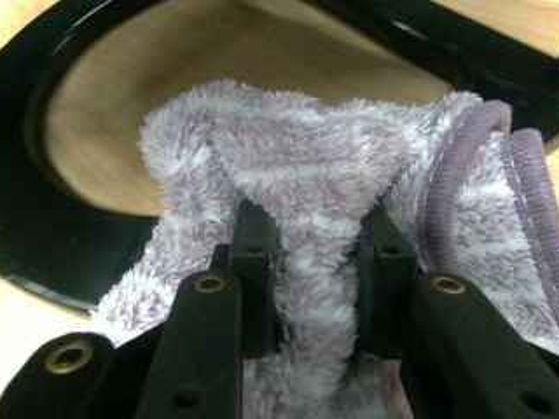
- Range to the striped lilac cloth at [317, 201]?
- 9.4 cm
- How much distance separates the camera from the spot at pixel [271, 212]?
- 9.7 cm
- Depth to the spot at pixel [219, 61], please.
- 20.3 cm
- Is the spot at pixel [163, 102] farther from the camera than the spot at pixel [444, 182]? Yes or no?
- yes
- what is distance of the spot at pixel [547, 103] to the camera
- 15.2 cm
